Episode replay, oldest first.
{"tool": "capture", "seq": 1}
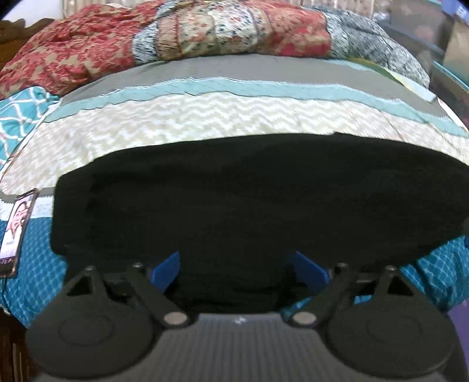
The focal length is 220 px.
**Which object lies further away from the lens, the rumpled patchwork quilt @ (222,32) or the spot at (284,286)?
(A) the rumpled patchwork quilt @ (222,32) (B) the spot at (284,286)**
(A) the rumpled patchwork quilt @ (222,32)

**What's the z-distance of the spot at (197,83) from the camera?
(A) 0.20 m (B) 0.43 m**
(B) 0.43 m

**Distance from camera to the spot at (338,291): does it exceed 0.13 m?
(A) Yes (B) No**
(B) No

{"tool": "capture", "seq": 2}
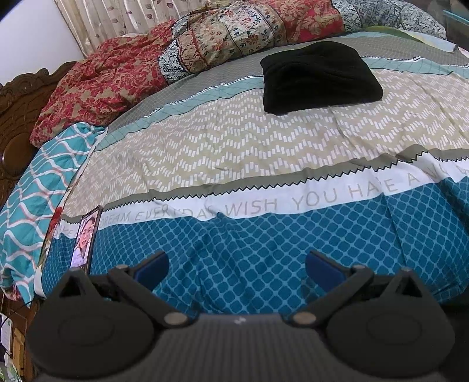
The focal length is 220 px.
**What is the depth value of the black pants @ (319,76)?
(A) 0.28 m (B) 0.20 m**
(A) 0.28 m

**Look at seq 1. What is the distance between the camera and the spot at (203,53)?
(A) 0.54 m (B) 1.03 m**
(A) 0.54 m

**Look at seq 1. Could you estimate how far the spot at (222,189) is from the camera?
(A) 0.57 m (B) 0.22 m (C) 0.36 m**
(B) 0.22 m

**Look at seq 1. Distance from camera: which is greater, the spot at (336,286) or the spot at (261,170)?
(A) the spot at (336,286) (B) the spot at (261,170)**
(B) the spot at (261,170)

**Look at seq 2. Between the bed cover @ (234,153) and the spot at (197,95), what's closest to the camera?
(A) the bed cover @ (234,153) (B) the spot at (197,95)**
(A) the bed cover @ (234,153)

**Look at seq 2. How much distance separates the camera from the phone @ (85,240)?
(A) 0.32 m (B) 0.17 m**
(A) 0.32 m

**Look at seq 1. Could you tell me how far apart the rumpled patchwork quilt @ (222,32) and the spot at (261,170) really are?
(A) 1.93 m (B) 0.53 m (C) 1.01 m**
(B) 0.53 m

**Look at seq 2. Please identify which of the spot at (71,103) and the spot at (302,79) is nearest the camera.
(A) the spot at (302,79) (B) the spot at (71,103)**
(A) the spot at (302,79)

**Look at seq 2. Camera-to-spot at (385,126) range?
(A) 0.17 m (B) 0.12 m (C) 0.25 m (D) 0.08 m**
(C) 0.25 m

